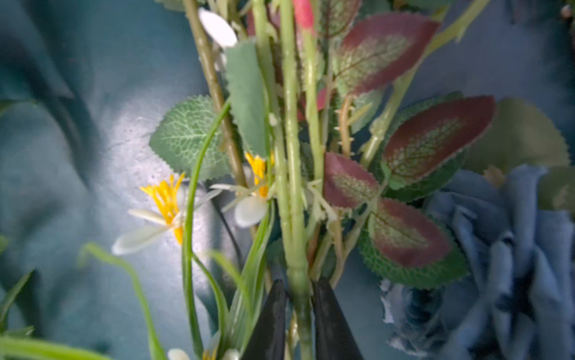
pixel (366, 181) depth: 8.3 centimetres.
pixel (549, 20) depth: 9.9 centimetres.
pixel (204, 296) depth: 12.0 centimetres.
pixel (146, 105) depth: 9.9 centimetres.
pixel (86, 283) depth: 11.6 centimetres.
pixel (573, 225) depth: 7.2 centimetres.
